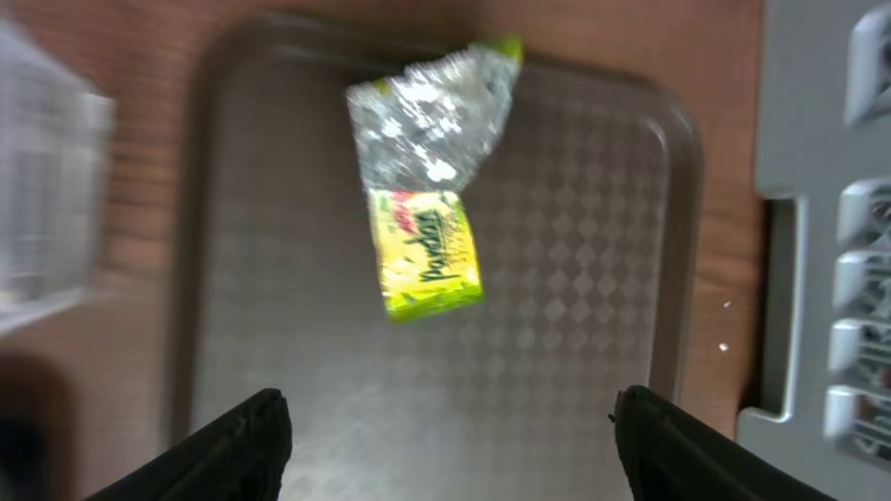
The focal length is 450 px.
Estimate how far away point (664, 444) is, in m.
0.076
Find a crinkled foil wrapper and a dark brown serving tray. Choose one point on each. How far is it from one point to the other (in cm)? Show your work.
Crinkled foil wrapper: pixel (428, 113), depth ≈ 23.8 cm
Dark brown serving tray: pixel (453, 404), depth ≈ 26.9 cm
Gap in the image plane ≈ 16.4 cm
Depth gap = 26.9 − 23.8 = 3.1 cm
Straight-line distance = √(gap in the image plane² + depth gap²) = √(16.4² + 3.1²) = 16.7 cm
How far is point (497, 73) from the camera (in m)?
0.219
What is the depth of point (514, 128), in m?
0.271
